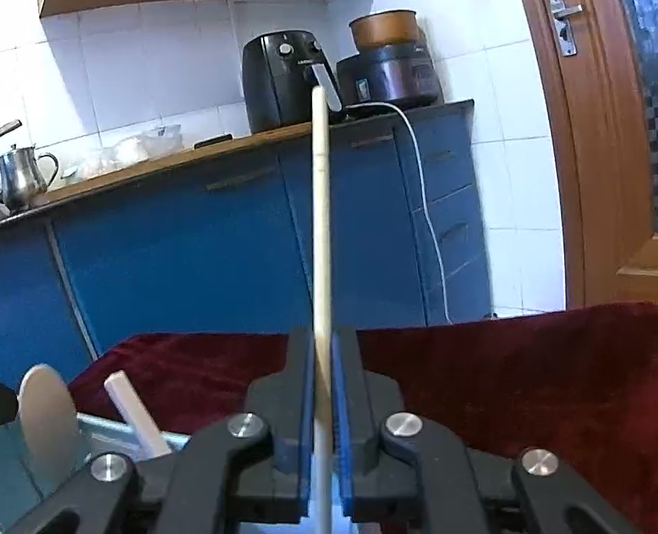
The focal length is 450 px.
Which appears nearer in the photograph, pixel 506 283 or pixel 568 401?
pixel 568 401

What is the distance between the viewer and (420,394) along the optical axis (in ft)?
1.012

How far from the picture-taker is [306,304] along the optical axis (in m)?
0.957

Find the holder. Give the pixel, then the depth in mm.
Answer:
[100,431], 147 mm

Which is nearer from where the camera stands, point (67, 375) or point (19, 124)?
point (67, 375)

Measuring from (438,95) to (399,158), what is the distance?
1.179 ft

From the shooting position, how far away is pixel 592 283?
4.065 feet

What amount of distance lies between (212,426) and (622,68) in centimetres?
131.5

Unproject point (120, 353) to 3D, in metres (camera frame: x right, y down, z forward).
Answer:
(-0.239, 0.105, 0.467)

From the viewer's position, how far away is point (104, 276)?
0.661 m

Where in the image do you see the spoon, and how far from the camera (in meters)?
(48, 420), 0.130 meters

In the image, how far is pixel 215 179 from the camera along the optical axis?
78.1cm

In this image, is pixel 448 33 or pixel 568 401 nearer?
pixel 568 401

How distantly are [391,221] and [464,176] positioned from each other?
0.397 meters

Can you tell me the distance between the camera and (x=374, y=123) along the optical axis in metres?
1.048

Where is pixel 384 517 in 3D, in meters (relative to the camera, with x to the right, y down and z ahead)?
(0.010, 0.045, 0.070)

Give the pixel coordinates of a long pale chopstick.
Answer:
(321, 232)

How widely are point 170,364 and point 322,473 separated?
363 millimetres

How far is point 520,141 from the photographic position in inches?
49.54

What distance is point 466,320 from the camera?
1.427 m
